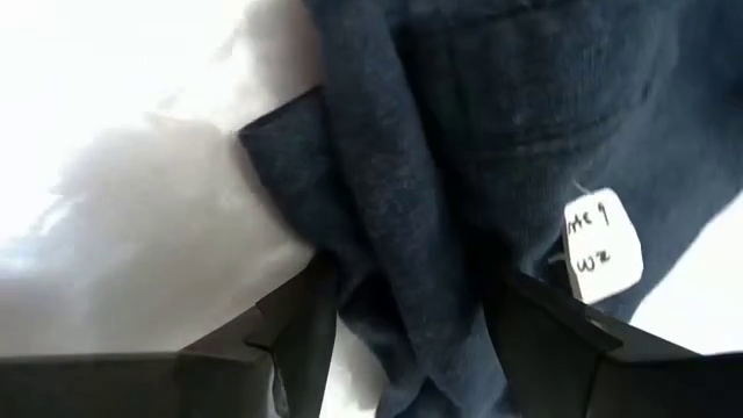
Query: Need to align with the dark blue-grey garment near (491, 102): what's my horizontal and vertical correction? Report lengths in metres.
Result: right by 0.019m; up by 0.049m
